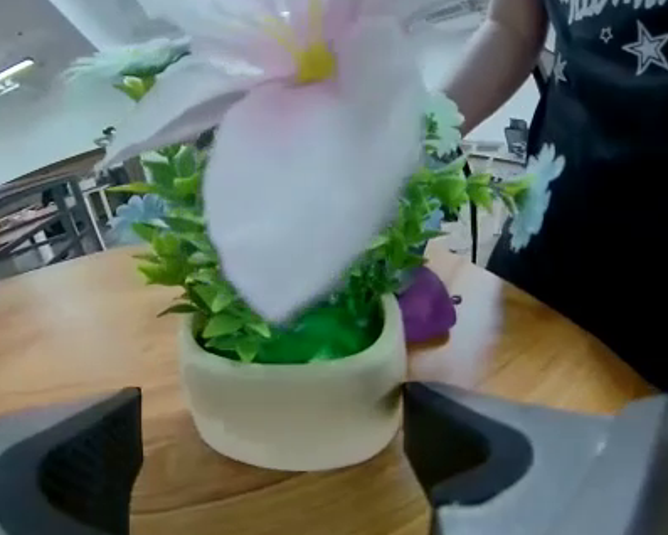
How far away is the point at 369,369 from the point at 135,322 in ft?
0.77

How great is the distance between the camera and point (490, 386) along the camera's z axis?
0.545 feet

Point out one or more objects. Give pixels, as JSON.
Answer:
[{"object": "cream pot", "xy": [295, 396]}, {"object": "big pale pink flower", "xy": [315, 108]}]

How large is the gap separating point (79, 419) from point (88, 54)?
10.191ft

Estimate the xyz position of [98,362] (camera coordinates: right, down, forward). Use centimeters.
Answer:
(-19.5, 8.6, 15.0)

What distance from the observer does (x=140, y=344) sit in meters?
0.18

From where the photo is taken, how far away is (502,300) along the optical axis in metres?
0.25

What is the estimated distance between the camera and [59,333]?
168mm

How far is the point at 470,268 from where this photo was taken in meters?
0.31

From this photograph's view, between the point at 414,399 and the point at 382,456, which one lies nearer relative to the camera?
the point at 414,399

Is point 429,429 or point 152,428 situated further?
point 152,428

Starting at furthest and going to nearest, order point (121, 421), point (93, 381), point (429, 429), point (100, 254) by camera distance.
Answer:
point (100, 254) > point (93, 381) > point (429, 429) > point (121, 421)

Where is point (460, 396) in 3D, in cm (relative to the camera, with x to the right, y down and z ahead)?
(4.9, 4.7, 8.9)

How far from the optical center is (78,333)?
0.570 feet

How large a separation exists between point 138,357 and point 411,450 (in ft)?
0.67

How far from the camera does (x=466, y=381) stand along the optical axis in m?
0.17

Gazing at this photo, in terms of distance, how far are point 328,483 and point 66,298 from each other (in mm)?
385

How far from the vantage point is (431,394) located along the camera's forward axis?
9.7 cm
